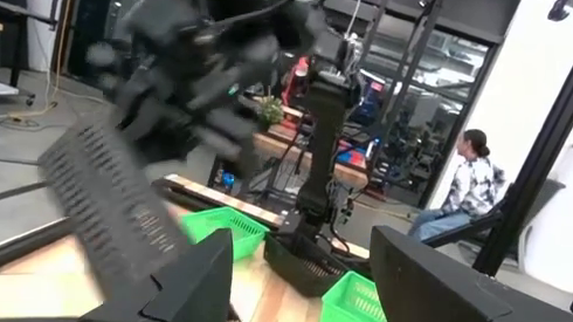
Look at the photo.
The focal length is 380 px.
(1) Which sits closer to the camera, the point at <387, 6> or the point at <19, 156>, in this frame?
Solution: point at <19, 156>
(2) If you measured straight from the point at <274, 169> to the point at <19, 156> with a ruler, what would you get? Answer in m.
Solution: 1.91
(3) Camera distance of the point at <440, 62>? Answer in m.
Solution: 4.15
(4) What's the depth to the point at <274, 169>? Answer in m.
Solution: 2.93
